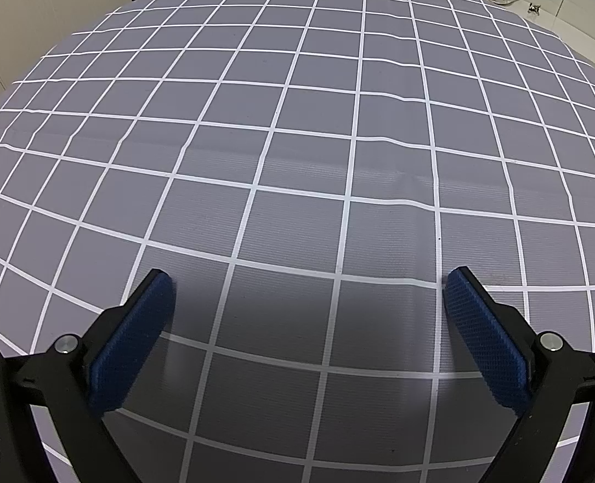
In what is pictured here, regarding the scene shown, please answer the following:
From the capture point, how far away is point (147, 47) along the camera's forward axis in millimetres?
192

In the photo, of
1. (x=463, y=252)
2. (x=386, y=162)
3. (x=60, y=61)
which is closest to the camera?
(x=463, y=252)

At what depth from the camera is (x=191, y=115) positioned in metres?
0.158

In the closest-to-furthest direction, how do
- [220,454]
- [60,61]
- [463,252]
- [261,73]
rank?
[220,454] < [463,252] < [261,73] < [60,61]

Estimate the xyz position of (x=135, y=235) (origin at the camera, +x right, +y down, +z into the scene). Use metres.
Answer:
(-0.066, 0.000, 0.127)

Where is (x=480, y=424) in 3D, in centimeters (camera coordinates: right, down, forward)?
(6.1, 6.7, 9.2)

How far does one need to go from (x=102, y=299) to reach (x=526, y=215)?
179 mm

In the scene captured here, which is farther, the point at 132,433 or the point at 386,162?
the point at 386,162

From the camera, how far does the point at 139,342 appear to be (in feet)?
0.291

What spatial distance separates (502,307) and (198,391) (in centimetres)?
9.7

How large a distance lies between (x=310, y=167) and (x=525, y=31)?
0.834 feet

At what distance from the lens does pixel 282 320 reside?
0.369ft

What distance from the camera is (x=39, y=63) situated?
0.197 meters

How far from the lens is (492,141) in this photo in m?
0.146

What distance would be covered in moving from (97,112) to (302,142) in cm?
12.6

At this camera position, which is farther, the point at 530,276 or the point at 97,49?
the point at 97,49

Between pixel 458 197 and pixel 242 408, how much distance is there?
117 mm

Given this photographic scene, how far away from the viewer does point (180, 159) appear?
5.69 inches

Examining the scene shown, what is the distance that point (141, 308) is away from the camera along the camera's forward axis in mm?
93

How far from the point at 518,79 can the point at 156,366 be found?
256mm

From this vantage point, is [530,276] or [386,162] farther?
[386,162]

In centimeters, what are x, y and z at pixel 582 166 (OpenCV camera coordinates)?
(15.9, -3.3, 13.5)

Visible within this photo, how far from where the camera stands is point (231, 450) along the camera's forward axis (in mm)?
93
